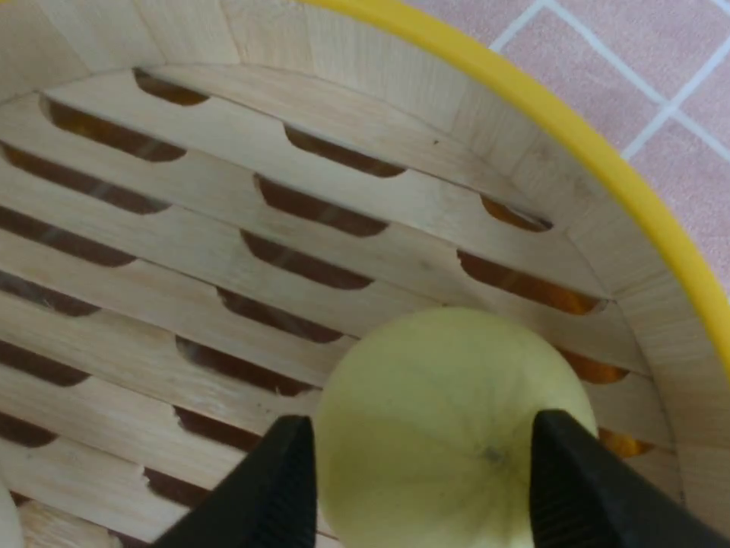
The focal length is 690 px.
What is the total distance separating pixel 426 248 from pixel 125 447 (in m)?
0.081

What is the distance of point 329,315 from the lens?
0.161 m

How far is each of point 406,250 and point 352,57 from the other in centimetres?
4.5

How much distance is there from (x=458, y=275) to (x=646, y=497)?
84 millimetres

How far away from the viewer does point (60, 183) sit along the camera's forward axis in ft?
0.549

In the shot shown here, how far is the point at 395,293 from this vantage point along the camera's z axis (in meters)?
0.162

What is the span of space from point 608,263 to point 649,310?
0.013m

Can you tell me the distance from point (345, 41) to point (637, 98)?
0.100 meters

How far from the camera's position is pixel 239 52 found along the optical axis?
16.0 centimetres

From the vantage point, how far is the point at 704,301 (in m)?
0.132

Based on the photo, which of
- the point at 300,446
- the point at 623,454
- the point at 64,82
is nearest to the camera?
the point at 300,446

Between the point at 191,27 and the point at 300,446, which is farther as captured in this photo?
the point at 191,27

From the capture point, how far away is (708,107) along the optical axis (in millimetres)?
203

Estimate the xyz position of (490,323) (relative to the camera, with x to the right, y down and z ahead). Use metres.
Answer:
(0.023, 0.009, 0.128)

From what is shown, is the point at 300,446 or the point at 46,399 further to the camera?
the point at 46,399

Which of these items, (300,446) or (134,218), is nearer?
(300,446)

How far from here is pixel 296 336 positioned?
0.525 ft

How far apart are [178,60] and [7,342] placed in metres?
0.075

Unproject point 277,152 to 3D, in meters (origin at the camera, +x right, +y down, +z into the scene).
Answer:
(-0.021, -0.029, 0.168)

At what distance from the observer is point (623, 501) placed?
8.4cm

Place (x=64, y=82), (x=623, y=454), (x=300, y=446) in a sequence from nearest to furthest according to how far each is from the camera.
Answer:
(x=300, y=446) → (x=623, y=454) → (x=64, y=82)

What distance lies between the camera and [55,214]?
0.165 meters

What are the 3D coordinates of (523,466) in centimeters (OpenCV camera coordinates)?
(2.6, 3.2, 11.3)
